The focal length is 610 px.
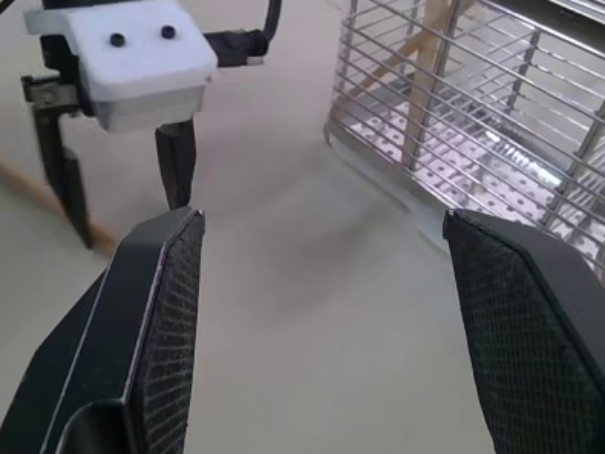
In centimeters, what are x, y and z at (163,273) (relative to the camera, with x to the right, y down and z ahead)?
(-1.7, 0.6, 7.4)

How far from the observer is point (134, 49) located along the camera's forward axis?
223mm

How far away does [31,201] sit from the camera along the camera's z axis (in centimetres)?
31.3

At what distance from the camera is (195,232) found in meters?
0.093

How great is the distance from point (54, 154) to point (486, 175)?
23.0 cm

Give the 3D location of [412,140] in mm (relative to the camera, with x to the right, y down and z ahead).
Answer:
(60, -48, 338)

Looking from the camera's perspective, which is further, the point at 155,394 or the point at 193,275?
the point at 193,275

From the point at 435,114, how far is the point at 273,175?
0.095 metres

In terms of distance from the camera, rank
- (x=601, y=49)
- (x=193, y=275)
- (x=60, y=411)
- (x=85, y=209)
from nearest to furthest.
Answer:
(x=60, y=411) → (x=193, y=275) → (x=601, y=49) → (x=85, y=209)

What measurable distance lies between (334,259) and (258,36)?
11.7cm

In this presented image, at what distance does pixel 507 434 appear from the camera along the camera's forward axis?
81mm

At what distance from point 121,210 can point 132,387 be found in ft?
0.881

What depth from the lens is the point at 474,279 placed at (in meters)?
0.094

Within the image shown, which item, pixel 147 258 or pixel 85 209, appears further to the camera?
pixel 85 209

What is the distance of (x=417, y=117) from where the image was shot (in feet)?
1.081

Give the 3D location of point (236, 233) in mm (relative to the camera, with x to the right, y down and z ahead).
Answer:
(-35, 4, 316)

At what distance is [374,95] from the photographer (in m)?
0.360

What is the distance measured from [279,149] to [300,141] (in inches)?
0.62

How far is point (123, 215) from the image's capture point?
1.026 feet

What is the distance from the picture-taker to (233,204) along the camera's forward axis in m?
0.330

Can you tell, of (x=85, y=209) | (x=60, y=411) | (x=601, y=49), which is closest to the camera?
(x=60, y=411)

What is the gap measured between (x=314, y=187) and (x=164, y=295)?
10.95 inches
